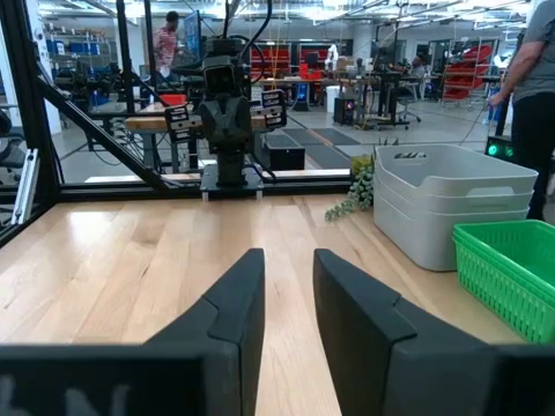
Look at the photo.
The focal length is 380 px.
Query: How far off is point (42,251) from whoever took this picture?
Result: 21.0in.
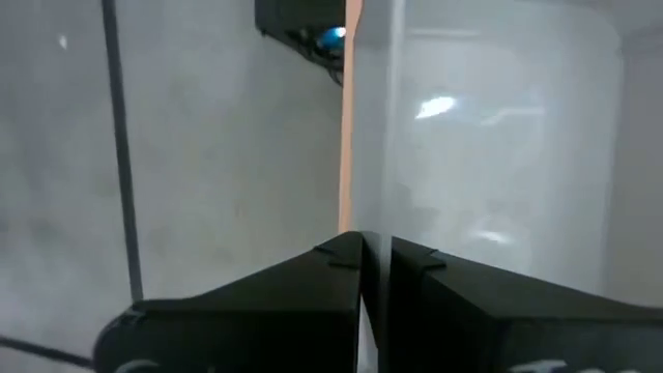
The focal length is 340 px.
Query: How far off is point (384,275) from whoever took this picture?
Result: 3.1in.
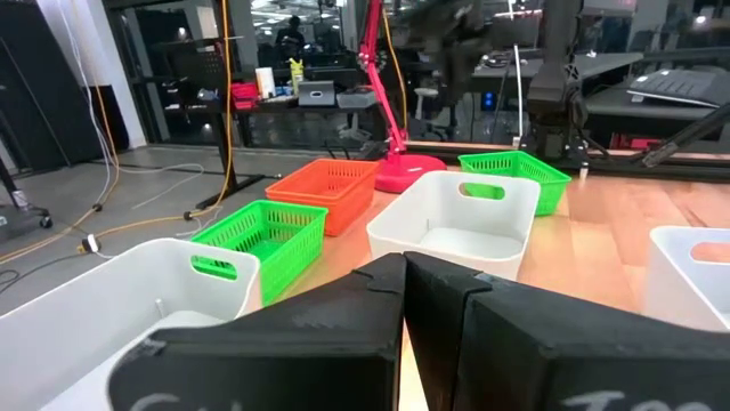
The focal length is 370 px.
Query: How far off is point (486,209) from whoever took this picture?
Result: 18.7in.
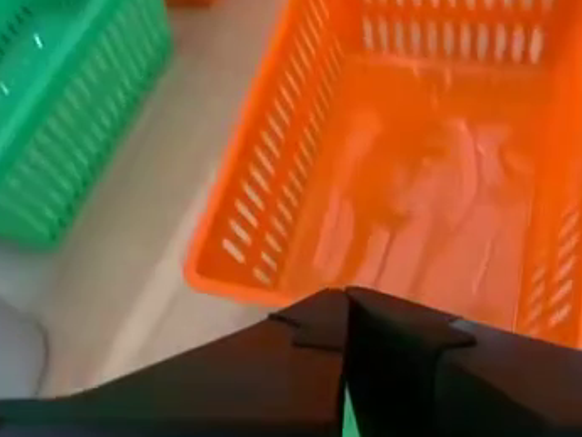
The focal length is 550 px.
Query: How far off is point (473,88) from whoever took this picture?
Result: 9.9in.
